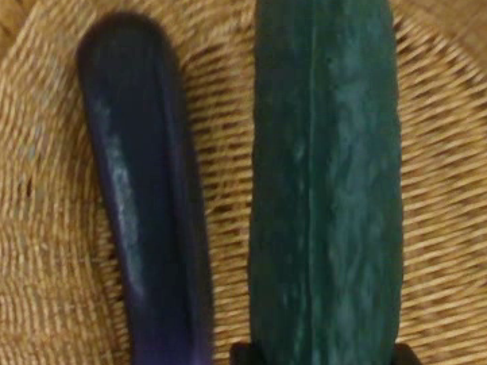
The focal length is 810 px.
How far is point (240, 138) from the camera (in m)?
0.333
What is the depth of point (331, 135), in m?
0.155
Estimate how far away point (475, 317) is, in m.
0.307
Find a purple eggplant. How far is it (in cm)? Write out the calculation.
Location: (154, 256)
Edges: (111, 222), (201, 207)
Apparent span = sqrt((201 - 111)^2 + (222 - 207)^2) = 91 px
Actual span: about 3.5 cm
Distance = focal length * actual span / apparent span = 810 * 3.5 / 91 = 31.2 cm
